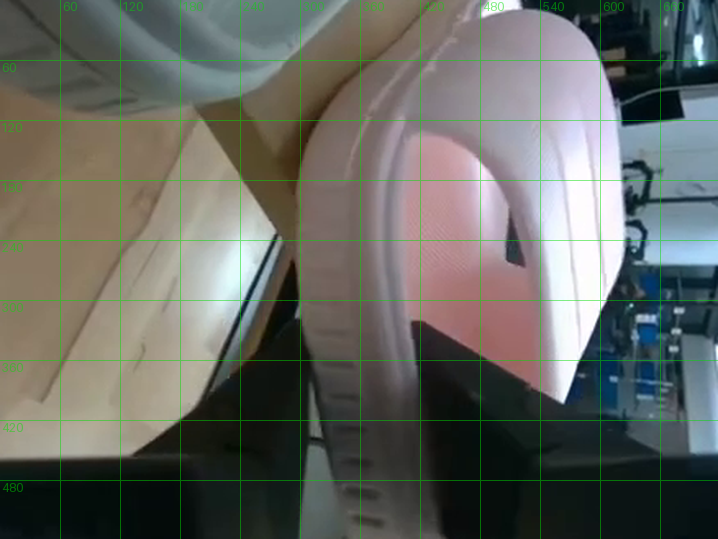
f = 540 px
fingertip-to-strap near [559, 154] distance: 0.057 m
